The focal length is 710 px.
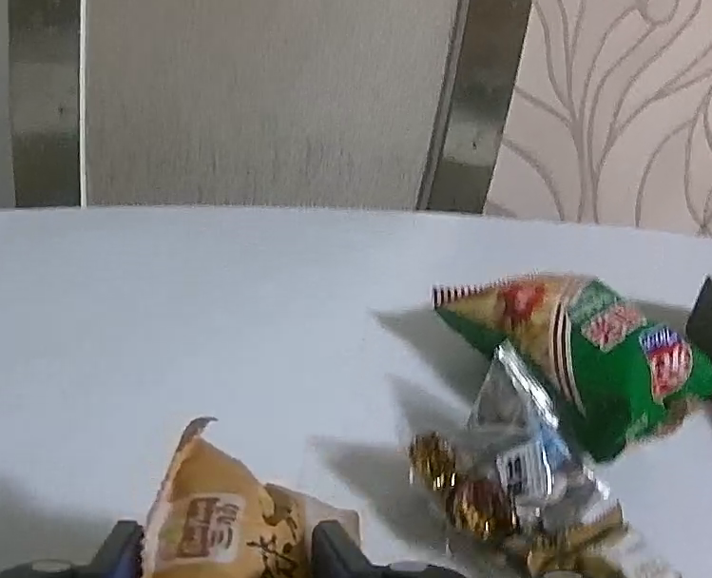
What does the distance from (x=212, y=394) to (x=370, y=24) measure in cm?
31.9

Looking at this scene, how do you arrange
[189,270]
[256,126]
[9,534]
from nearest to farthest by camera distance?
[9,534], [189,270], [256,126]

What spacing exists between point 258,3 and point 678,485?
1.295ft

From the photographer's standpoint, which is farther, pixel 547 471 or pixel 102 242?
pixel 102 242

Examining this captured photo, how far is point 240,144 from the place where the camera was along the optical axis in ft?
1.700

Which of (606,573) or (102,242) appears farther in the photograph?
(102,242)

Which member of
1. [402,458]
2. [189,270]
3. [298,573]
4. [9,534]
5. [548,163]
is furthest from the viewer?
[548,163]

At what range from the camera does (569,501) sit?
0.844ft

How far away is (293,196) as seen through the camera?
21.77 inches

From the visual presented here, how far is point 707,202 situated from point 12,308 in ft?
2.331

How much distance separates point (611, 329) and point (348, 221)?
0.211m

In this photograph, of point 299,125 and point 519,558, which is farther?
point 299,125

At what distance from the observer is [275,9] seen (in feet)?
1.540

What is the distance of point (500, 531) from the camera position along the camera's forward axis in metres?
0.232

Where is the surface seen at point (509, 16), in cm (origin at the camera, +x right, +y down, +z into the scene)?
(12.2, -20.6, 50.2)

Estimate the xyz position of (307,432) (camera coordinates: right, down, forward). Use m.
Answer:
(-0.019, 0.059, 0.288)

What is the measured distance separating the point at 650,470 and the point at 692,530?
0.125 ft

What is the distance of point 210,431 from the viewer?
27.6cm

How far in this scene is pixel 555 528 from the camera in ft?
0.790

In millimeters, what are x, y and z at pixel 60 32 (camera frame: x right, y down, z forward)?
(-188, -177, 423)

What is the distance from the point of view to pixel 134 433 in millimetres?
265

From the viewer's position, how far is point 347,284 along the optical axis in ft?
1.288

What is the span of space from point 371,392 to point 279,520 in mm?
185
